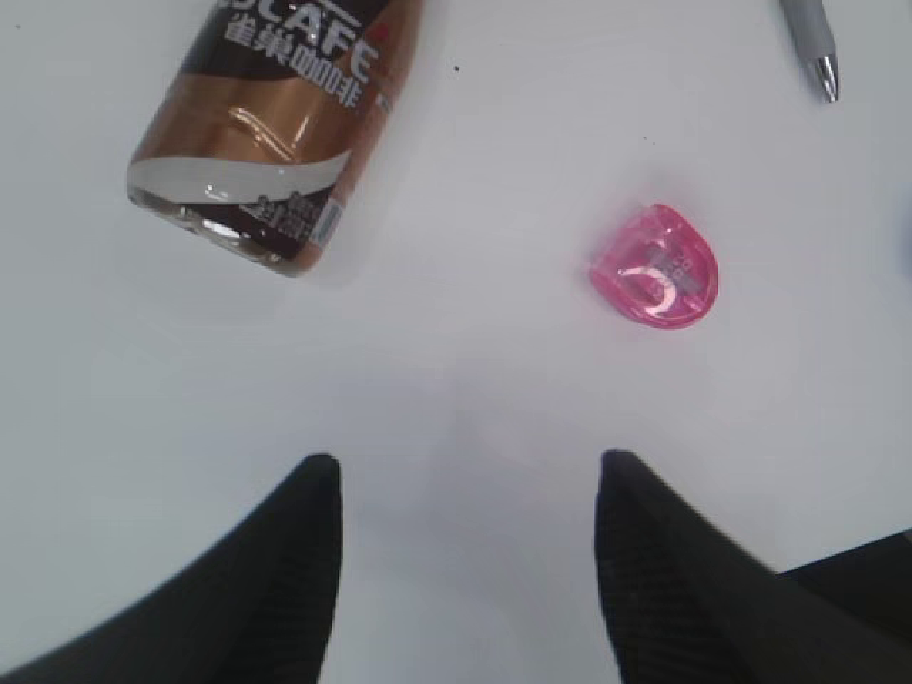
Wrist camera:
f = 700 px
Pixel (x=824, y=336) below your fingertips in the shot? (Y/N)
N
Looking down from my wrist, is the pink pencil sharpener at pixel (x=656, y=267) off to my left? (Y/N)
N
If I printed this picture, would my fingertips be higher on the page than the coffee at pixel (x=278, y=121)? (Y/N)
N
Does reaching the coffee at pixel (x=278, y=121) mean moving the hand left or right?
left
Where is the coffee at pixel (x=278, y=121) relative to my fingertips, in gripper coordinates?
49 millimetres to the left, 55 millimetres up, 87 millimetres forward
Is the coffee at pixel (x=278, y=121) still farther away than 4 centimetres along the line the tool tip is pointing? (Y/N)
Y
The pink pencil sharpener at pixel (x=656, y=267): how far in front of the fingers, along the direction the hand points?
132 millimetres
